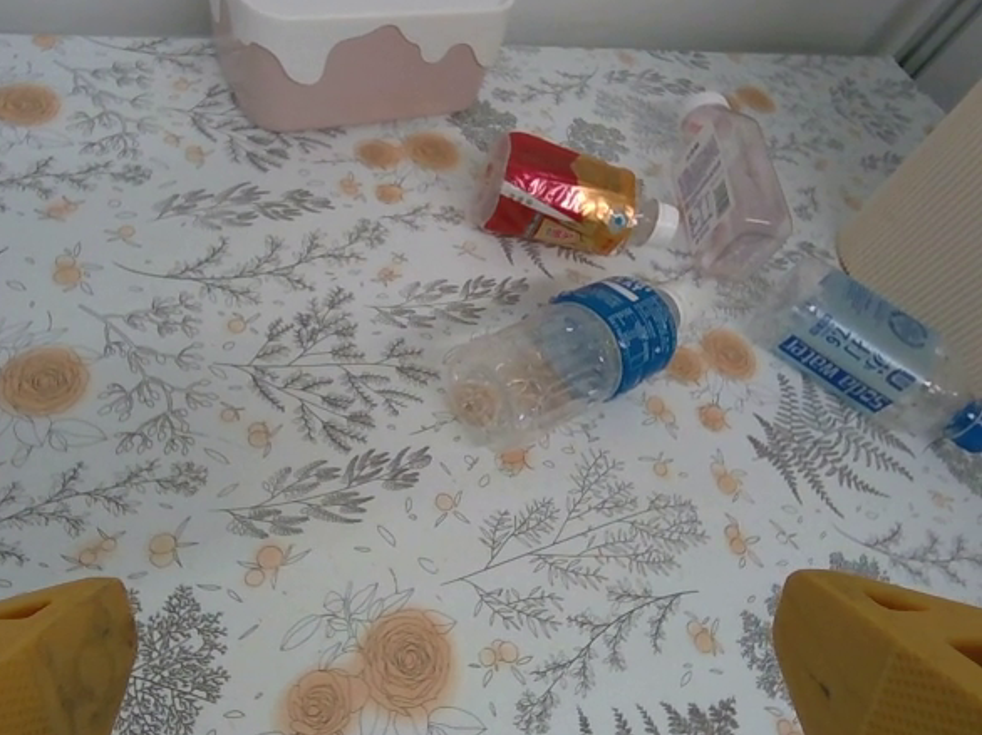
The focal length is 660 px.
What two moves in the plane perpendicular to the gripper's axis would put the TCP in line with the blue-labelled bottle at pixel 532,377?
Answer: right by 4.8cm, down by 9.9cm
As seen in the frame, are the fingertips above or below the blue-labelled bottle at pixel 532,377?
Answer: below
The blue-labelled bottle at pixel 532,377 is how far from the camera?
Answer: approximately 38.0cm
